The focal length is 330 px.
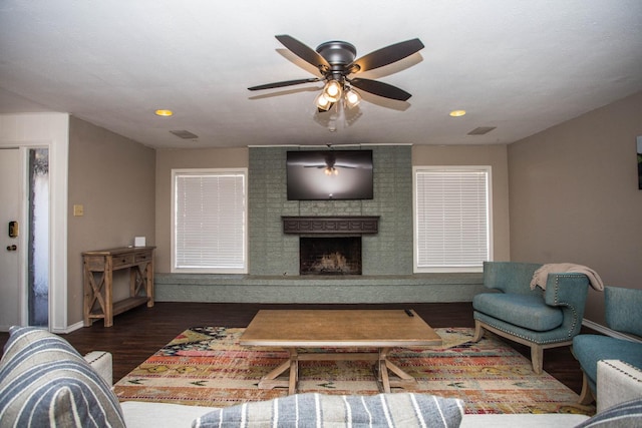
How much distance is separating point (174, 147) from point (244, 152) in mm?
1147

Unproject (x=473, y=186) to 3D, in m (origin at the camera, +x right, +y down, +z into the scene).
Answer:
(2.51, -0.44, 5.36)

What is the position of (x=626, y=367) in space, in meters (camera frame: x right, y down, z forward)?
(1.26, 0.63, 1.35)

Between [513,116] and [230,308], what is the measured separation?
4343 mm

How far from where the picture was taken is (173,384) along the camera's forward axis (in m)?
2.42

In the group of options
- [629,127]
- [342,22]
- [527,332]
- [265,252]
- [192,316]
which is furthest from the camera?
[265,252]

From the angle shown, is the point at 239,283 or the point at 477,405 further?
the point at 239,283

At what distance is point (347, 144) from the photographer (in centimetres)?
518

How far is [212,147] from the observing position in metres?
5.36

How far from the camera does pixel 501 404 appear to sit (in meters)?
2.15

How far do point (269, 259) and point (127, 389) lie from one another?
294 centimetres

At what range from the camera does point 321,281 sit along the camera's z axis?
4.81m

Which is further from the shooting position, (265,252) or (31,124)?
(265,252)

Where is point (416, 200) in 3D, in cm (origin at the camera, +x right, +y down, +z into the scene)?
(156, -21, 533)

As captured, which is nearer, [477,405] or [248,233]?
[477,405]

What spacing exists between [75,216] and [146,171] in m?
1.60

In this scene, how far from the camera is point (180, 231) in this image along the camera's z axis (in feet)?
17.8

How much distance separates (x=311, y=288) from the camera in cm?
483

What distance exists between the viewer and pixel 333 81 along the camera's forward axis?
2.01 meters

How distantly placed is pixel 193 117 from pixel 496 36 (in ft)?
10.2

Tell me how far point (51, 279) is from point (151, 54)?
2.85 m

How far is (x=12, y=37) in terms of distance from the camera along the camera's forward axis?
6.84 feet

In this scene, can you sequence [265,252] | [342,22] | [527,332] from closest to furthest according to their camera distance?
1. [342,22]
2. [527,332]
3. [265,252]
